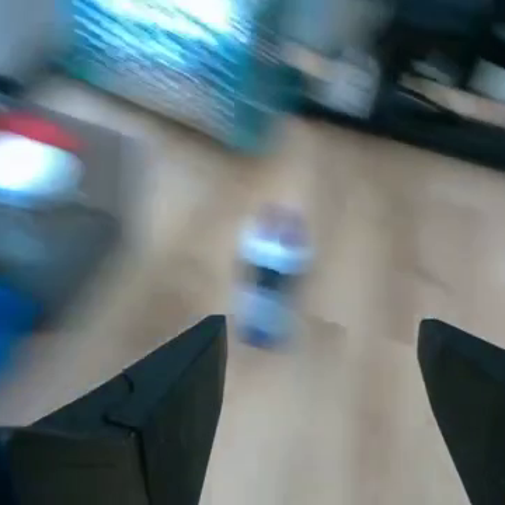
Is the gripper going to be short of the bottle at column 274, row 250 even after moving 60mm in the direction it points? Yes.
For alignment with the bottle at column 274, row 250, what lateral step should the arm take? Left by 16mm.
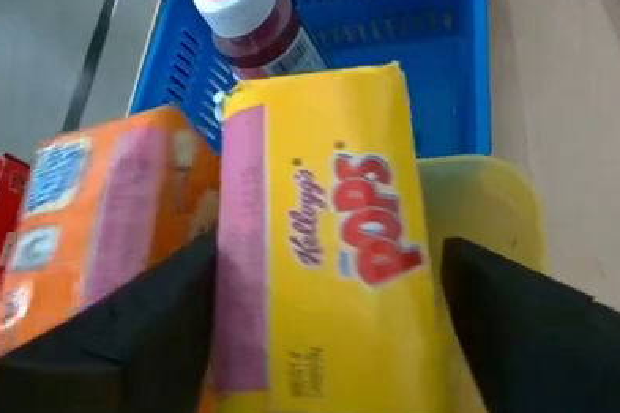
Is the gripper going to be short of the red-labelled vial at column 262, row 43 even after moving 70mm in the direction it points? Yes.
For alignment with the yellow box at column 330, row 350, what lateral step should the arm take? Left by 3mm.
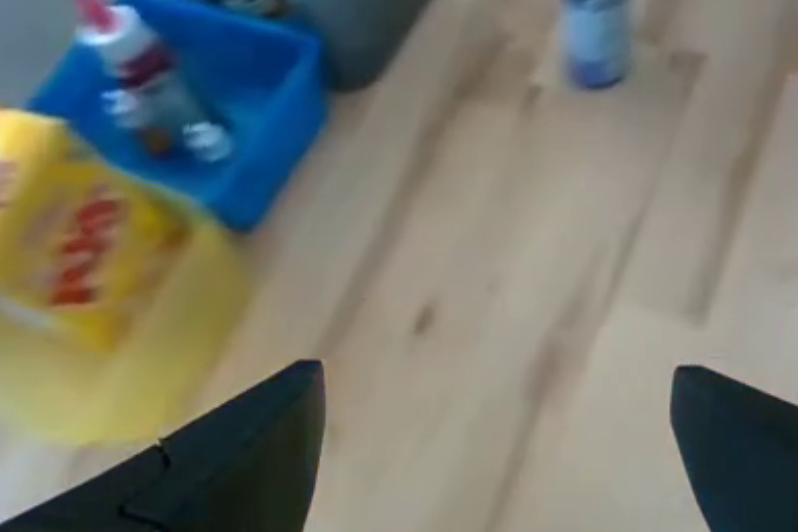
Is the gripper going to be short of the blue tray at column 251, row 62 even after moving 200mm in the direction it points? Yes.
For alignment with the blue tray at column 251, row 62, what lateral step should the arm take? Left by 126mm.
